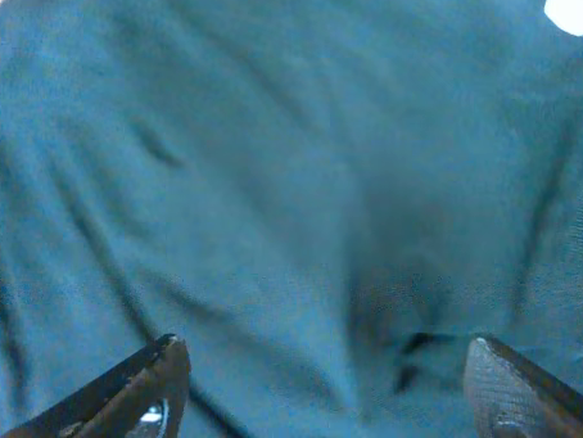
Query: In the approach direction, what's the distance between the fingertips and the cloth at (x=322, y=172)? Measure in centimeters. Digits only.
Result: 11.6
